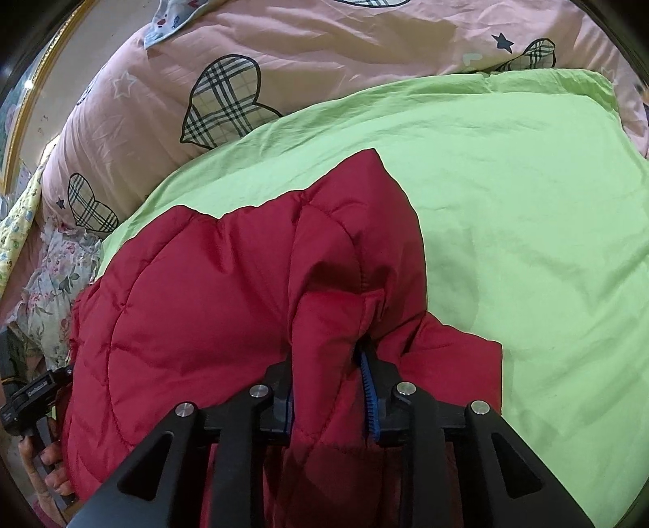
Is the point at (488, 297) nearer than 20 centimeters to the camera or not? Yes.
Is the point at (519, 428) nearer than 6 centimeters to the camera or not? No.
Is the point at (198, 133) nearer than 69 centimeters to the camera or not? Yes.
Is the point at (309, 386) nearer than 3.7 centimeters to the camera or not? No.
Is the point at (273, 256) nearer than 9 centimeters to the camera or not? No.
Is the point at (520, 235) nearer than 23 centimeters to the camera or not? Yes.
